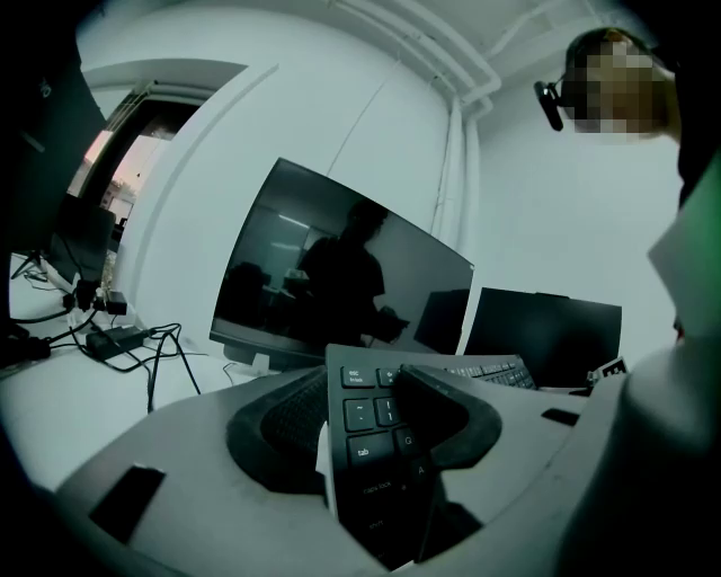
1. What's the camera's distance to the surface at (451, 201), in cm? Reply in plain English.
The distance between the lens and the surface at (451, 201) is 68.3cm.
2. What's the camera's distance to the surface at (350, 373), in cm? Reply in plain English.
The distance between the lens and the surface at (350, 373) is 9.2cm.
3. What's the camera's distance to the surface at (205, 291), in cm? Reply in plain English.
The distance between the lens and the surface at (205, 291) is 38.2cm.
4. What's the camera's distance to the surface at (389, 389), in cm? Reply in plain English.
The distance between the lens and the surface at (389, 389) is 9.4cm.
